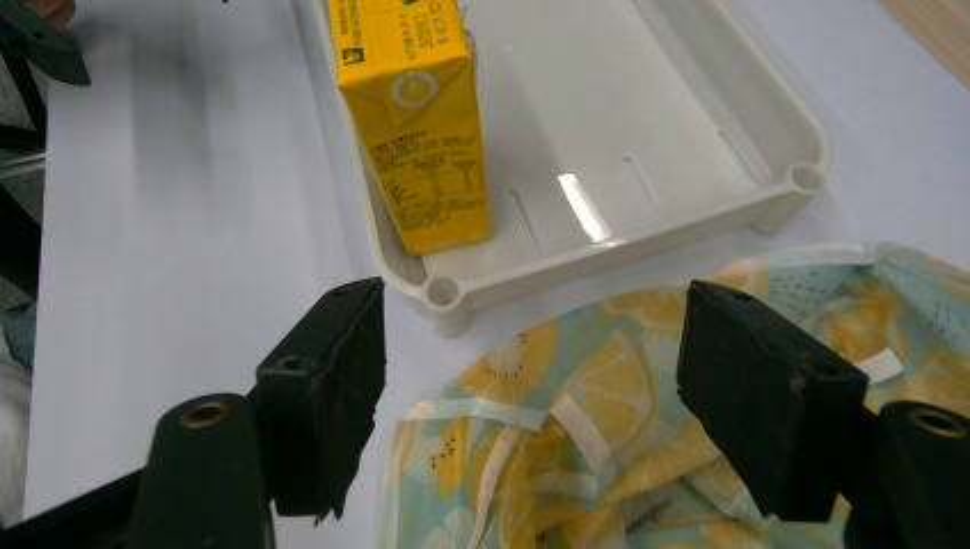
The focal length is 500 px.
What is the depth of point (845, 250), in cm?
15.5
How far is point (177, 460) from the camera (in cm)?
5.7
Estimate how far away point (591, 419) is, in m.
0.141
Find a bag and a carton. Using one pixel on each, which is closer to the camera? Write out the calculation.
Bag: at (618, 387), depth ~ 14.5 cm
Carton: at (417, 126), depth ~ 16.7 cm
Comparison: 14.5 < 16.7
Answer: bag
